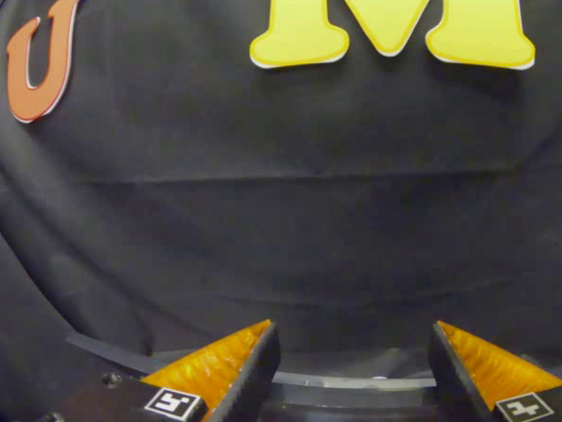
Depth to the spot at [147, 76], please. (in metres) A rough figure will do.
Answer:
0.36 metres
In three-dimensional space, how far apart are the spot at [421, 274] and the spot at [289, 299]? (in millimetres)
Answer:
260 millimetres
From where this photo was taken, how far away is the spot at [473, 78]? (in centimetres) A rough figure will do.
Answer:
29 centimetres
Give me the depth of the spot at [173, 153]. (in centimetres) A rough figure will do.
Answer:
43 centimetres
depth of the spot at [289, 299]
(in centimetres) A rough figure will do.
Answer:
57 centimetres
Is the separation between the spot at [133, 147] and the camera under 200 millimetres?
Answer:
no
